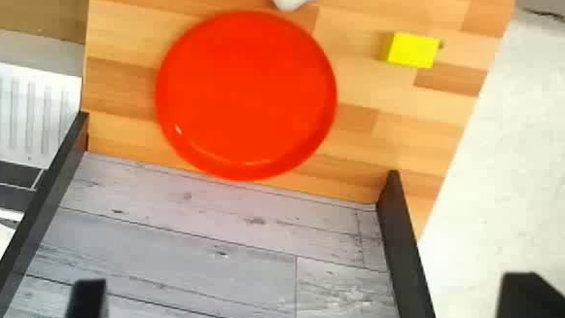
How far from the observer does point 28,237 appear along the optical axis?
586 millimetres

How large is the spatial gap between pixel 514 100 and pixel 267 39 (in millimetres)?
688

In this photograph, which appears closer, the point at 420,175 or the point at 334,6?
the point at 334,6

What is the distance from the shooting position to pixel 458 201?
1.369 m

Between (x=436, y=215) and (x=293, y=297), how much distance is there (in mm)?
795

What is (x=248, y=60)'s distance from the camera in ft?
2.396

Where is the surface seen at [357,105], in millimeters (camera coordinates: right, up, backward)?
(74, 53, -752)

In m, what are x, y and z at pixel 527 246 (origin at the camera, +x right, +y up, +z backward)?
(0.457, -0.169, -1.412)

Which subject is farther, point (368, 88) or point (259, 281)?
point (368, 88)

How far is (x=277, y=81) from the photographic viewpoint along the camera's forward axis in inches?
29.16

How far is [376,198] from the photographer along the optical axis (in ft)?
2.628

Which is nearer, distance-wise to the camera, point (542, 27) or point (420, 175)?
point (420, 175)

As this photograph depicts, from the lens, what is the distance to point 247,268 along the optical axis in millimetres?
657

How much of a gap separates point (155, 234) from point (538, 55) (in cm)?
81.3

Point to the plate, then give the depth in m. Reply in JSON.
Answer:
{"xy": [246, 94], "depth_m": 0.748}

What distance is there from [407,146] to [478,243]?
701 mm

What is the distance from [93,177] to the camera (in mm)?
736

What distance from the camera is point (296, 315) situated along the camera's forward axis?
0.613 metres
